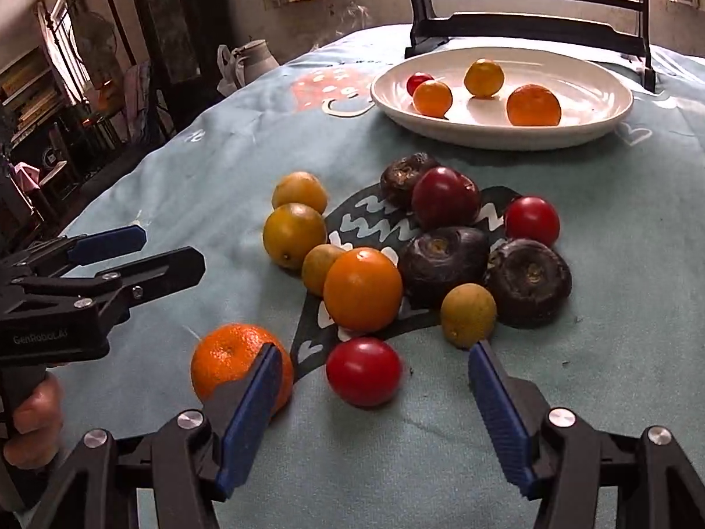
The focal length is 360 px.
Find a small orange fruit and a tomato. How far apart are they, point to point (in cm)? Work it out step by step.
Small orange fruit: at (361, 283), depth ≈ 15.9 cm
Tomato: at (365, 369), depth ≈ 13.6 cm
Difference across the image ≈ 3.3 cm
Depth difference = 15.9 − 13.6 = 2.3 cm
Straight-line distance = √(difference across the image² + depth difference²) = √(3.3² + 2.3²) = 4.0 cm
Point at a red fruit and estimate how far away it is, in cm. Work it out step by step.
Location: (445, 198)
Opposite edges: (412, 201), (479, 193)
Apparent span = √((479 − 412)² + (201 − 193)²) = 67 px
Real span ≈ 3.9 cm
Depth = focal length × real span / apparent span = 360 × 3.9 / 67 = 21.0 cm
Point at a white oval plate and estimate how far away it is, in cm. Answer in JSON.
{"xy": [591, 93], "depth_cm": 29.6}
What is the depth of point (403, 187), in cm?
22.3
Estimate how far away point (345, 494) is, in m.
0.117
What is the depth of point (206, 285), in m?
0.219
